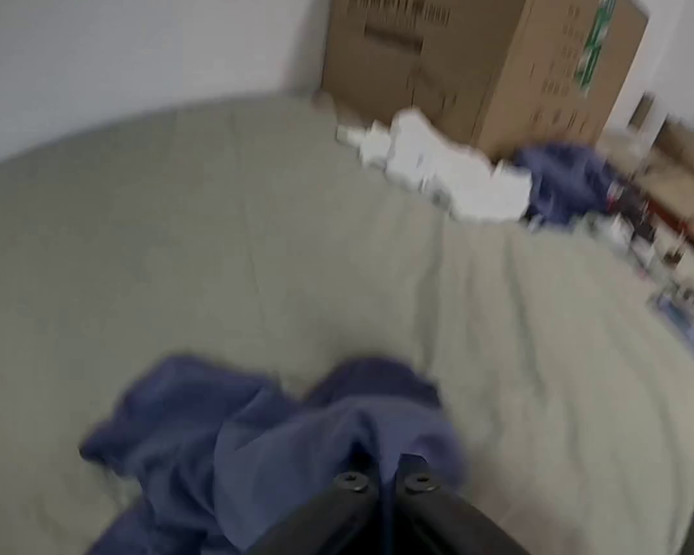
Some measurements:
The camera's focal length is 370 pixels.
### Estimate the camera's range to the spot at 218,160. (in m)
0.589

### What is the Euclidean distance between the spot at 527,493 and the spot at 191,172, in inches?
24.3

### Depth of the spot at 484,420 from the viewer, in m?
0.295

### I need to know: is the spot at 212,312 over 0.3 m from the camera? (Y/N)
Y

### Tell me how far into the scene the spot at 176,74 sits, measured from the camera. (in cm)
76.8

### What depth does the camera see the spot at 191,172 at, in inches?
21.8

